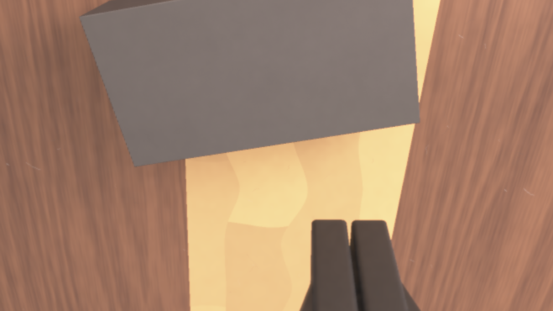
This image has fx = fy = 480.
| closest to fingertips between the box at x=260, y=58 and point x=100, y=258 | the box |
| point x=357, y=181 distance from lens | 17.7 inches |
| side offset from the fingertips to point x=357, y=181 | 1.5 inches right |
